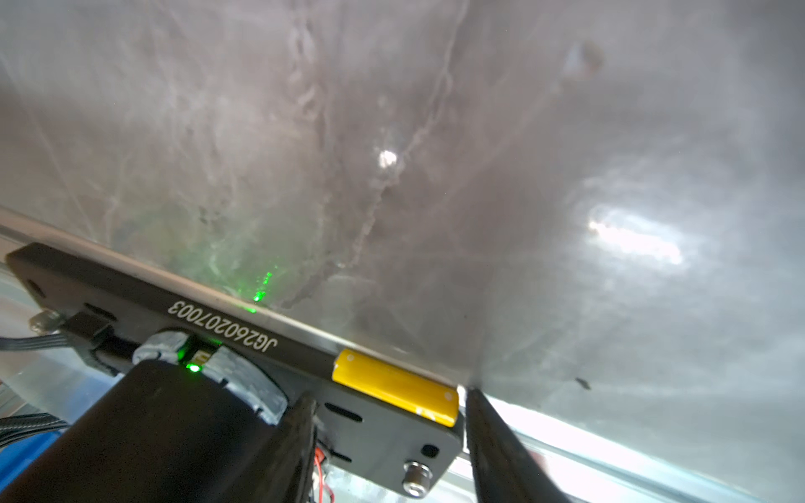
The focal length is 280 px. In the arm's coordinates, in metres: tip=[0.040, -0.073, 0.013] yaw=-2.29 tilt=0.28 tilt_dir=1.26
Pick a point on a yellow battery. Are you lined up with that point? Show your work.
Yellow battery: pixel (423, 397)
Spot straight below the gripper: (396, 380)
Error right in the picture ≈ 0.010 m
Error up in the picture ≈ 0.004 m
Picture right, in the arm's axes = (cos(yaw), sin(yaw)) = (cos(-2.29), sin(-2.29)) = (-0.659, -0.752)
Picture up, in the arm's axes = (-sin(yaw), cos(yaw)) = (0.752, -0.659)
Move = error right × picture right + error up × picture up = 0.010 × (-0.659, -0.752) + 0.004 × (0.752, -0.659) = (-0.004, -0.010) m
Target = tip + move = (0.040, -0.073) + (-0.004, -0.010) = (0.036, -0.083) m
Distance to move = √((-0.004)² + (-0.010)²) = 0.011 m
Lined up (within 0.02 m)? 0.011 < 0.02, so yes
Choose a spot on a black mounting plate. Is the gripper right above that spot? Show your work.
Black mounting plate: pixel (71, 285)
Spot straight below the gripper: (396, 380)
Error right in the picture ≈ -0.132 m
Error up in the picture ≈ 0.020 m
Picture right, in the arm's axes = (cos(yaw), sin(yaw)) = (cos(-2.29), sin(-2.29)) = (-0.659, -0.752)
Picture up, in the arm's axes = (-sin(yaw), cos(yaw)) = (0.752, -0.659)
Move = error right × picture right + error up × picture up = -0.132 × (-0.659, -0.752) + 0.020 × (0.752, -0.659) = (0.102, 0.086) m
Target = tip + move = (0.040, -0.073) + (0.102, 0.086) = (0.142, 0.013) m
Distance to move = √(0.102² + 0.086²) = 0.133 m
Lined up (within 0.02 m)? 0.133 ≥ 0.02, so no
